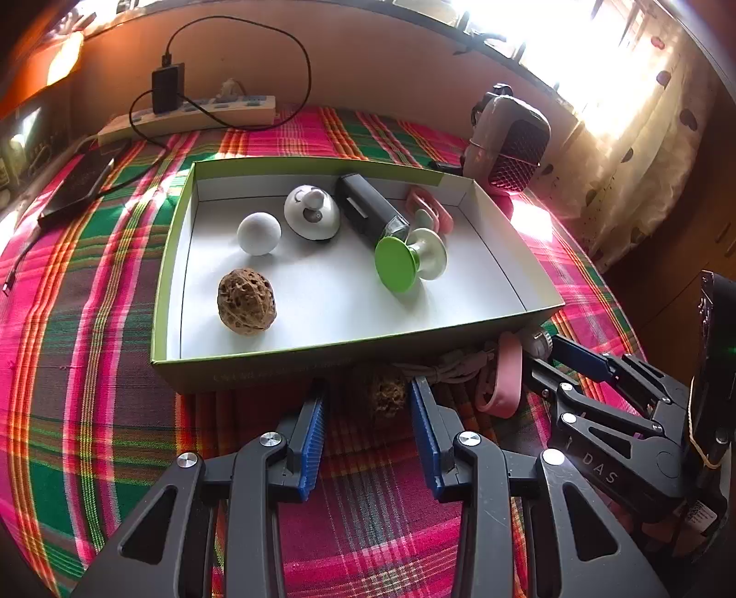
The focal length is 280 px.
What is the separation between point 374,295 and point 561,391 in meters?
0.119

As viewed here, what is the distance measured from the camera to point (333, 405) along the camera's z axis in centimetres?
12.5

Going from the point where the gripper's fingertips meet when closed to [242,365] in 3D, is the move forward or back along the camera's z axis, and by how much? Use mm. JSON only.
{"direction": "back", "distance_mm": 36}

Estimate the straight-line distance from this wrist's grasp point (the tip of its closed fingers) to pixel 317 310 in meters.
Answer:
0.049

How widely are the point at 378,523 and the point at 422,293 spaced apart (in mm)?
135

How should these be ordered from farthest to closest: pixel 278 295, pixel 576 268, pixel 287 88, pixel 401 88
pixel 401 88
pixel 287 88
pixel 576 268
pixel 278 295

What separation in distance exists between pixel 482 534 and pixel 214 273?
166 mm

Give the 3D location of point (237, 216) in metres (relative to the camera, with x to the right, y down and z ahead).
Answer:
(-0.090, -0.066, 0.173)

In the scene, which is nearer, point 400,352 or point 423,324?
point 400,352

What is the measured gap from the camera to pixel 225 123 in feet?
0.842

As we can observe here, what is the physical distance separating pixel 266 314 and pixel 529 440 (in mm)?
163

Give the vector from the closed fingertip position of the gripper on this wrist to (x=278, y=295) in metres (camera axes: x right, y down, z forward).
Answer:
(-0.048, -0.044, 0.017)

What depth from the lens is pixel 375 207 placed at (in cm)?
17.5

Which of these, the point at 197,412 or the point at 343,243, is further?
the point at 343,243

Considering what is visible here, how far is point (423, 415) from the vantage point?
92 millimetres

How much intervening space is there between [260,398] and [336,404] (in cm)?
3.5

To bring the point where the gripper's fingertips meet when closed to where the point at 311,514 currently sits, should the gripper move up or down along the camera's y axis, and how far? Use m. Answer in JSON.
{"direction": "down", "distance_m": 0.049}

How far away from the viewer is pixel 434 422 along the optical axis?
3.42 inches

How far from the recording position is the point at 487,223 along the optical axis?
0.753 feet

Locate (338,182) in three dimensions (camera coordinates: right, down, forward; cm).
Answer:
(-2.1, -9.5, 19.0)

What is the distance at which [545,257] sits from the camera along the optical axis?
0.893 feet

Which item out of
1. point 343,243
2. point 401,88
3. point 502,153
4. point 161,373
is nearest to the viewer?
point 161,373

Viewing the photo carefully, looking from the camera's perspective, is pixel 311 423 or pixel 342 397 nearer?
pixel 311 423

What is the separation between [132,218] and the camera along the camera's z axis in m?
0.148

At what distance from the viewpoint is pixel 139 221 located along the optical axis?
148 millimetres

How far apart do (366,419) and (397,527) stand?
54mm

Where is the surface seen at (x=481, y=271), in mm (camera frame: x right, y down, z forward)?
(91, -33, 211)
